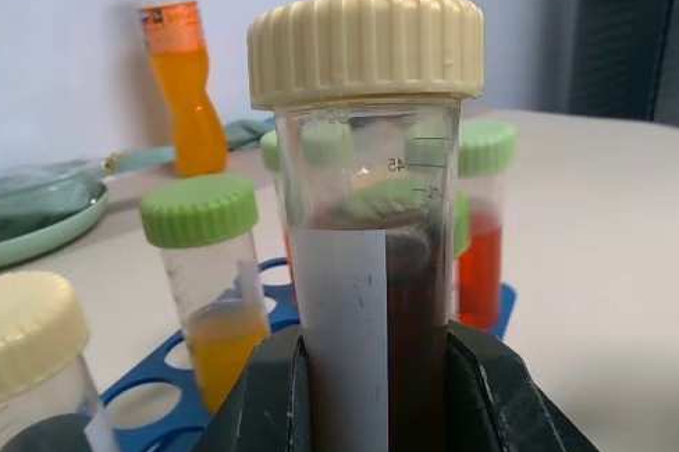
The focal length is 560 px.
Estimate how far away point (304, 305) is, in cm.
8.4
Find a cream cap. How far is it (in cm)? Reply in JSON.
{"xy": [365, 47], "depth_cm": 6.8}
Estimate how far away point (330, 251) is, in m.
0.078
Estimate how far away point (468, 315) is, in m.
0.220
